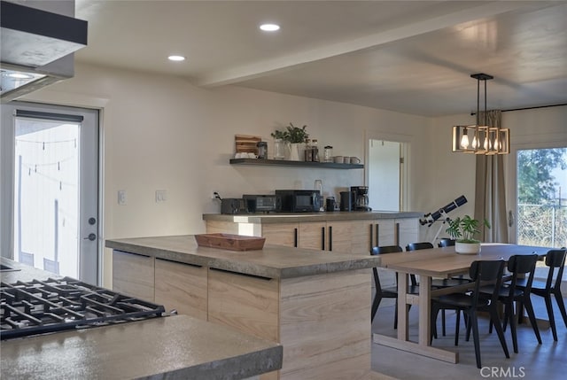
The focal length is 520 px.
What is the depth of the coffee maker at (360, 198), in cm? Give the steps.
Edge pixels: (360, 186), (360, 210)
Physical size ≈ 32.1 cm
Size in pixels = 210 - 186 = 24 px
Depth = focal length * physical size / size in pixels = 520 * 32.1 / 24 = 695.5 cm
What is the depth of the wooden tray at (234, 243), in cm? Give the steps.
Edge pixels: (194, 238), (264, 245)
Physical size ≈ 38.1 cm
Size in pixels = sqrt((264 - 194)^2 + (245 - 238)^2) = 70 px
Depth = focal length * physical size / size in pixels = 520 * 38.1 / 70 = 283.0 cm
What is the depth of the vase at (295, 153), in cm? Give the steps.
Edge pixels: (294, 143), (294, 160)
Physical size ≈ 20.5 cm
Size in pixels = 160 - 143 = 17 px
Depth = focal length * physical size / size in pixels = 520 * 20.5 / 17 = 627.1 cm
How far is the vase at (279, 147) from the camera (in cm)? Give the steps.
Edge pixels: (279, 138), (279, 159)
Physical size ≈ 23.9 cm
Size in pixels = 159 - 138 = 21 px
Depth = focal length * physical size / size in pixels = 520 * 23.9 / 21 = 591.8 cm
